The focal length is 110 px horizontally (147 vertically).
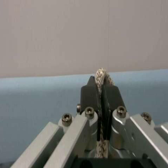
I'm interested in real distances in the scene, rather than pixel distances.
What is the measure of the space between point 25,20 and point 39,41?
0.121m

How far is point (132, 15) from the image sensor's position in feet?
2.216

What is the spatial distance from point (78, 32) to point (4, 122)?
23.71 inches

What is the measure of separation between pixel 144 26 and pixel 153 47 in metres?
0.117

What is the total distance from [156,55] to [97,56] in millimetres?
381

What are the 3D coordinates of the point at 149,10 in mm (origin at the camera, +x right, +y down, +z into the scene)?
(390, -329, 666)

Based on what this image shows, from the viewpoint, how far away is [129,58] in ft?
2.418

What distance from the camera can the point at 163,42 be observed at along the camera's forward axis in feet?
2.322

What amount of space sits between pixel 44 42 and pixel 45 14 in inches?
4.77

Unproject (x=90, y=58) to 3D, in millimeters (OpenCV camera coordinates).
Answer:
(40, -126, 743)

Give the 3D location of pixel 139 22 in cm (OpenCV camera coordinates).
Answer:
(33.7, -28.3, 68.3)

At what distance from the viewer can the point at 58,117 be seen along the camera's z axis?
2.203 feet

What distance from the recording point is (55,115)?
0.672 metres

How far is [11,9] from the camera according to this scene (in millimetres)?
668

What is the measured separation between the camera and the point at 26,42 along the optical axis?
2.339 ft

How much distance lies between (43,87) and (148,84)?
593 millimetres

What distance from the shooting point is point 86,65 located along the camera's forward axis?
2.476ft

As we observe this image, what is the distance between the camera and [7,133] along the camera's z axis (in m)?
0.708
